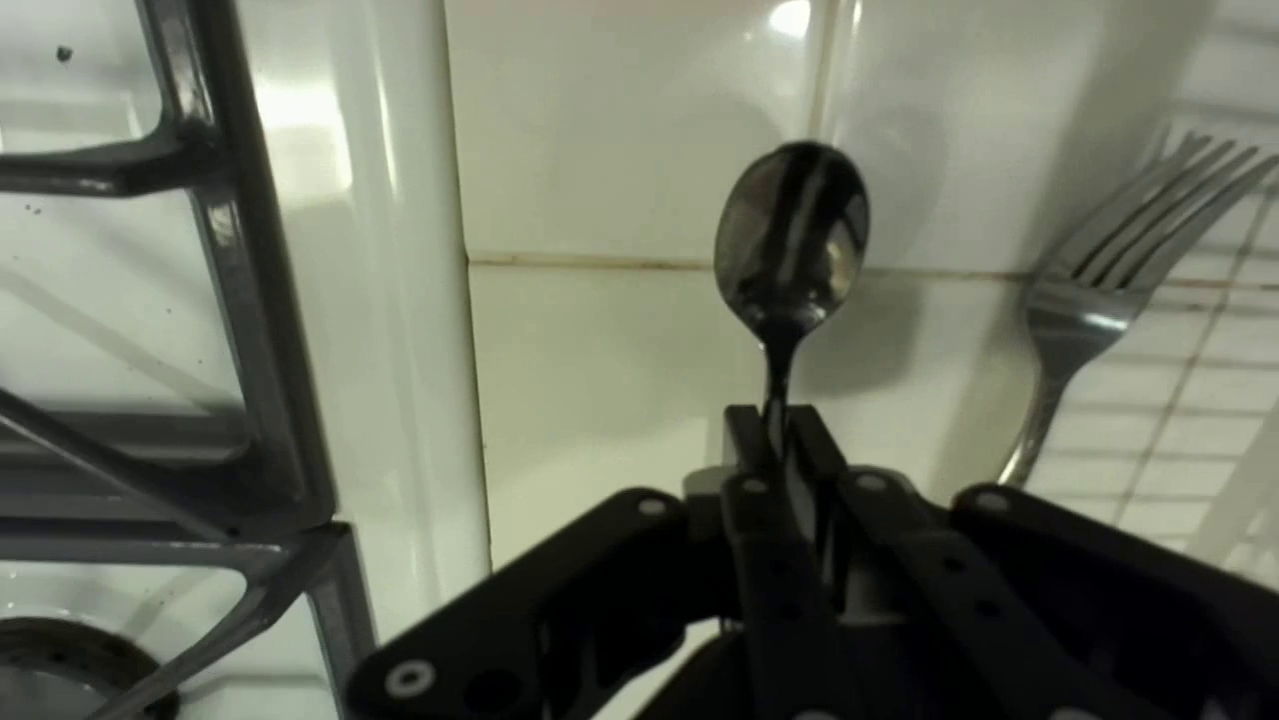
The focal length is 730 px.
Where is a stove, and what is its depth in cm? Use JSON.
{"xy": [409, 329], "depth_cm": 19.0}
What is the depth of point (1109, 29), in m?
0.152
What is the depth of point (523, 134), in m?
0.163
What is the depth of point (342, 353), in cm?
19.5
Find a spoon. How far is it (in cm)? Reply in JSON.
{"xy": [795, 230], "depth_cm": 15.4}
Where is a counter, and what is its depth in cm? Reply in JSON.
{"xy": [588, 390], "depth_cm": 19.8}
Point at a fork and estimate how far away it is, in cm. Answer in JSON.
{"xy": [1079, 316], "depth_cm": 18.1}
